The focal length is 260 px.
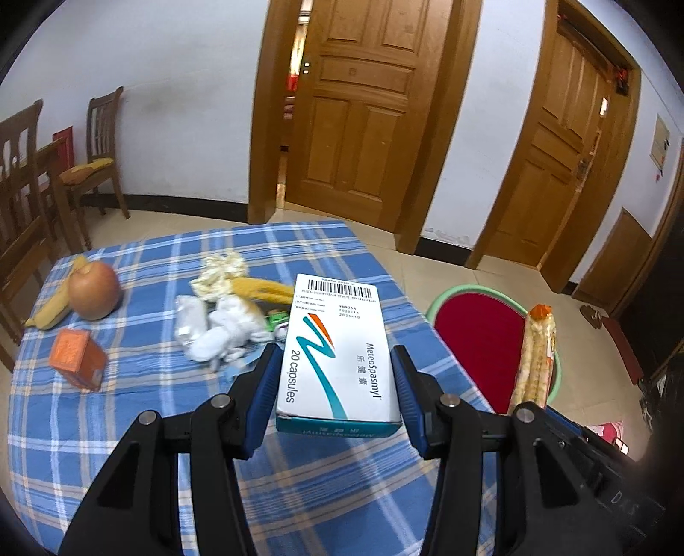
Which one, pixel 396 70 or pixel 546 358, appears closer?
pixel 546 358

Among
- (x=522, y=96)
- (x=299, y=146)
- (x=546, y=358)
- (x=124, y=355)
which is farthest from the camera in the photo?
(x=299, y=146)

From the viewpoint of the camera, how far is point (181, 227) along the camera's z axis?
1.36 meters

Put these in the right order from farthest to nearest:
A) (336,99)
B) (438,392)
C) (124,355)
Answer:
1. (336,99)
2. (124,355)
3. (438,392)

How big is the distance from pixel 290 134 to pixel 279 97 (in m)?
0.36

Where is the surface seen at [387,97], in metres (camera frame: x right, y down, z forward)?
(0.263, -1.016, 1.167)

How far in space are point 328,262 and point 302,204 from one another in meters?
1.45

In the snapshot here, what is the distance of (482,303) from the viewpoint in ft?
1.37

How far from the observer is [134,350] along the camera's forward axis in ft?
0.67

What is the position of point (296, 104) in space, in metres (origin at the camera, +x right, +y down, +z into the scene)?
(-0.260, -1.083, 1.323)

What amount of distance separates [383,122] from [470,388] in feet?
4.73

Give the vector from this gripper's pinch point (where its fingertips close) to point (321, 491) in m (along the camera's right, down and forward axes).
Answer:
(-0.013, 0.125, 0.024)

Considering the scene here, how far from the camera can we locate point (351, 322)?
0.13m

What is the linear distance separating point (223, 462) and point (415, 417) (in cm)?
6.0

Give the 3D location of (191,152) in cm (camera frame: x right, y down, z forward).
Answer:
(-84.6, -74.6, 119.7)

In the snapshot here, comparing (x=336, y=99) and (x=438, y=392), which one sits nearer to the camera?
(x=438, y=392)

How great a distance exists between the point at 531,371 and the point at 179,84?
1698 millimetres

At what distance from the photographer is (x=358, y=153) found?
1.42 meters

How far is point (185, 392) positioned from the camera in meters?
0.19

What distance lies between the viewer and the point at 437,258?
4.903 ft

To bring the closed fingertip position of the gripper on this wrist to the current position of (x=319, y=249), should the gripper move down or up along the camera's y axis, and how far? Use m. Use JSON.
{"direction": "up", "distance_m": 0.085}

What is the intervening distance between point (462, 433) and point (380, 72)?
1.58 meters

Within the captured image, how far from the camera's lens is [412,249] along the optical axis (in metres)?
1.48

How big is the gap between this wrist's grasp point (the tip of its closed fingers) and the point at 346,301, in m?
0.03

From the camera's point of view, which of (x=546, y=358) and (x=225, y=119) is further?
(x=225, y=119)

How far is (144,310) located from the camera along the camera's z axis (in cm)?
24.7

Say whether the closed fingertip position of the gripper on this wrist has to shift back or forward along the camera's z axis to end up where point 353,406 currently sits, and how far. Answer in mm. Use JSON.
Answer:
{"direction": "back", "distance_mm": 37}
